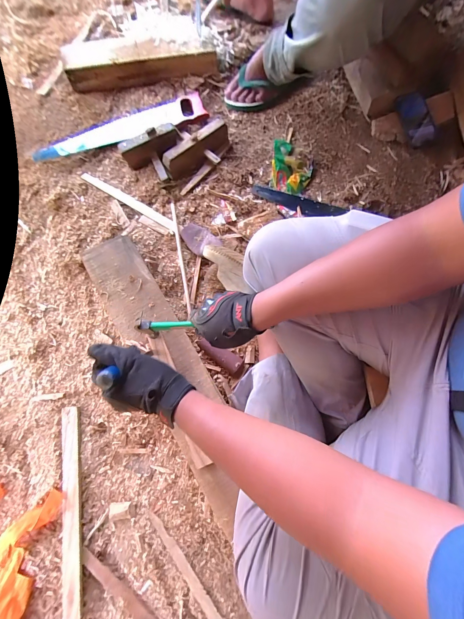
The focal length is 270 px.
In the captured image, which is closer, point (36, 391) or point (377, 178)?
point (36, 391)

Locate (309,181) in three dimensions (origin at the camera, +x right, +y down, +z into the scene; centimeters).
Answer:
(20.6, -34.1, 70.6)

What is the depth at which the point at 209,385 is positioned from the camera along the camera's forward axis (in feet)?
1.838

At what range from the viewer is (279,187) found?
69.9 cm

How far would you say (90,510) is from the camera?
22.48 inches

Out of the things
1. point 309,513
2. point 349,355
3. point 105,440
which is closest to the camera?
point 309,513

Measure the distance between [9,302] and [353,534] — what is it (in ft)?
2.669

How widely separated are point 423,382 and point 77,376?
68.3cm

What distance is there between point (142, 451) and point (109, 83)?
3.269 ft

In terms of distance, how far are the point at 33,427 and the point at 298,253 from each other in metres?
0.690

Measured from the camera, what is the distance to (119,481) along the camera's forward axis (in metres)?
0.588

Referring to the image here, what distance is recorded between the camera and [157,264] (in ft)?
2.103

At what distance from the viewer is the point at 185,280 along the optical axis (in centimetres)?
63.4

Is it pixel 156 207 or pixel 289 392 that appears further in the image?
pixel 156 207

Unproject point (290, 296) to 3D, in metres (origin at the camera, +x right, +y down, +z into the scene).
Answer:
(0.081, -0.018, 0.365)

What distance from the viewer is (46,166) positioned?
70.6 centimetres

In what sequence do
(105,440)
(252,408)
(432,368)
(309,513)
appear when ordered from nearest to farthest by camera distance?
(309,513) → (432,368) → (252,408) → (105,440)

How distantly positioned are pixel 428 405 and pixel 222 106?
2.885 ft

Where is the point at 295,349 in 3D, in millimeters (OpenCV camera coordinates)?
(115, 72, 480)

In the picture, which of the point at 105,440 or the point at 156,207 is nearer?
the point at 105,440

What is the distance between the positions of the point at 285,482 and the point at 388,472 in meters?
0.177

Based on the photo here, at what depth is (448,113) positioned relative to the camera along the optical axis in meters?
0.699

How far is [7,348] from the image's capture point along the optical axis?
0.642 meters
